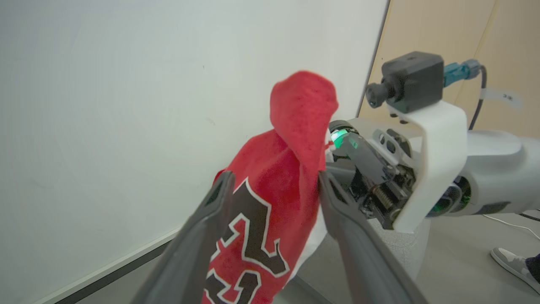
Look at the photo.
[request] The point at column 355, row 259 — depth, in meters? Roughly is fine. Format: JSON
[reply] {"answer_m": 0.06}
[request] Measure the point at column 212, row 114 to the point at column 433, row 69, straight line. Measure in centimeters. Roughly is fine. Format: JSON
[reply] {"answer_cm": 62}
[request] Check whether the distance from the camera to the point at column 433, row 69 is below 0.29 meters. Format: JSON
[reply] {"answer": true}
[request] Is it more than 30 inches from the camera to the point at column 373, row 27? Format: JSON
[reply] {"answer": true}
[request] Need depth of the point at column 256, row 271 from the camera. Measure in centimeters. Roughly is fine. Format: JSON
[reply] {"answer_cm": 13}
